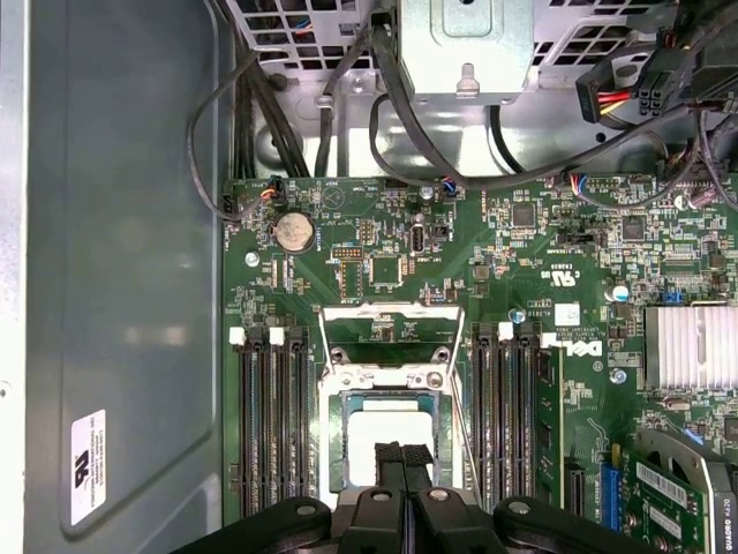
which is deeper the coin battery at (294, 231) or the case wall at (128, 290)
the coin battery
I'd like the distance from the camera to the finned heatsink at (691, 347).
23.0 cm
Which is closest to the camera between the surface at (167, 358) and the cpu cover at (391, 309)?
the surface at (167, 358)
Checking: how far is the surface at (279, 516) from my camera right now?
10.1 cm
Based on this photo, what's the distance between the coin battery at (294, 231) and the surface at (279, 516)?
16.2 cm
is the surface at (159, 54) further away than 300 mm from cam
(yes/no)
no
